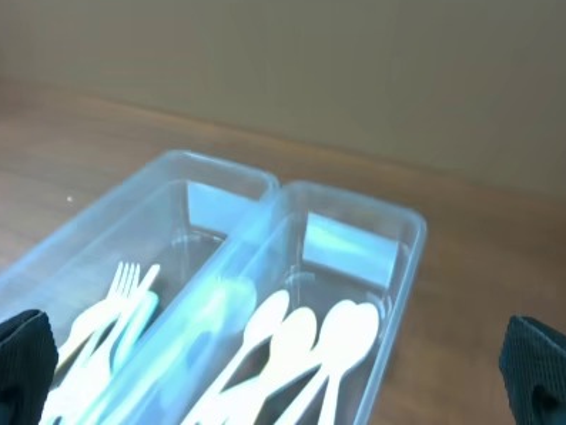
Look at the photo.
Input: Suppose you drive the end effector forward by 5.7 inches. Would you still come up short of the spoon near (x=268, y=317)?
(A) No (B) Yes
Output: B
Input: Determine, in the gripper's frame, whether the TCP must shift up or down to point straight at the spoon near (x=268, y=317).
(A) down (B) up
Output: A
